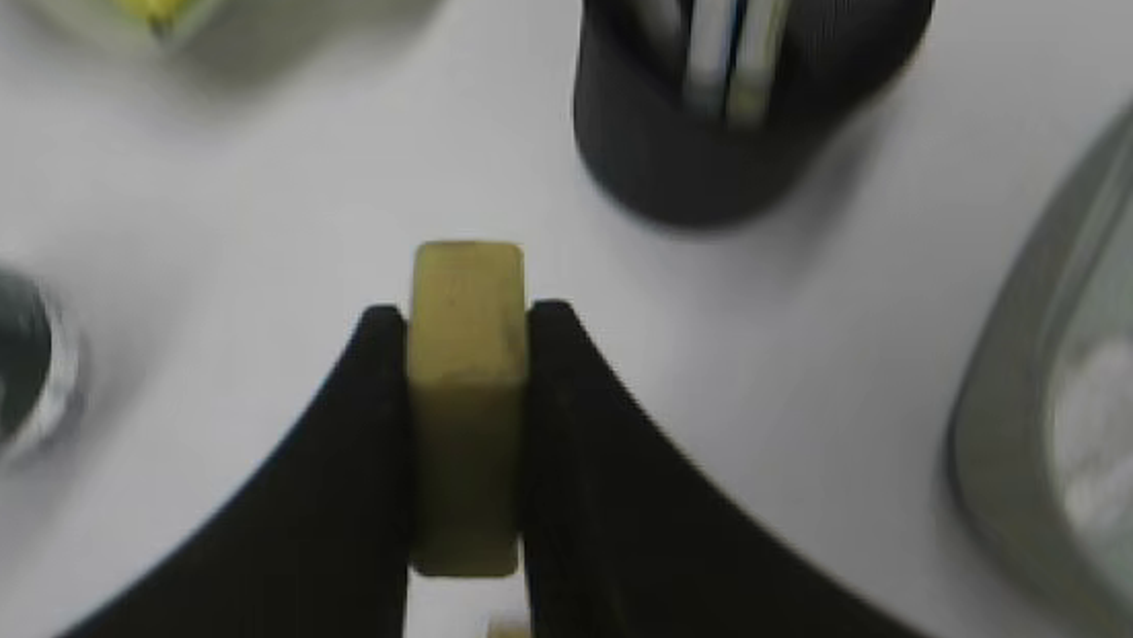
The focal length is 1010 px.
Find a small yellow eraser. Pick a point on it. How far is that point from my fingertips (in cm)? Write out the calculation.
Where the fingertips would meet: at (470, 385), depth ≈ 12.1 cm
Small yellow eraser: at (469, 429), depth ≈ 10.3 cm
Forward = object depth − fingertip depth = 10.3 − 12.1 = -1.8 cm
Right of the fingertips ≈ 0.0 cm
Down from the fingertips ≈ 0.1 cm
Distance = √(forward² + right² + down²) = √((-1.8)² + 0.0² + 0.1²) = 1.8 cm
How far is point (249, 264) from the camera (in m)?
0.325
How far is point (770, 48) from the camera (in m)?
0.256
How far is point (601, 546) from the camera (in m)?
0.072
